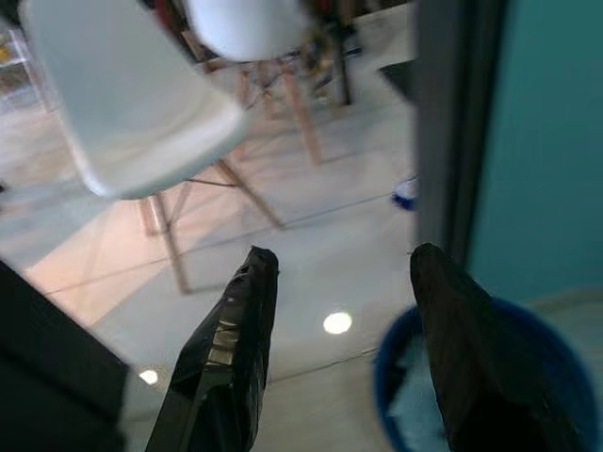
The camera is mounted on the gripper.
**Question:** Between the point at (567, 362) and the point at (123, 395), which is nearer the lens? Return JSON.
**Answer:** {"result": "point at (567, 362)"}

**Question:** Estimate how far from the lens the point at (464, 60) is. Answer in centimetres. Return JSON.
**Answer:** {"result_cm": 45.3}

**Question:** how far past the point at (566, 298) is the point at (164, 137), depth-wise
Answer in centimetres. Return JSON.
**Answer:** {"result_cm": 19.3}

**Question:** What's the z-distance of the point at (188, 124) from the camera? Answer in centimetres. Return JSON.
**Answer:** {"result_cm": 104.3}

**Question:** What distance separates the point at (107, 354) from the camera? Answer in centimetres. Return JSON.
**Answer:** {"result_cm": 91.8}

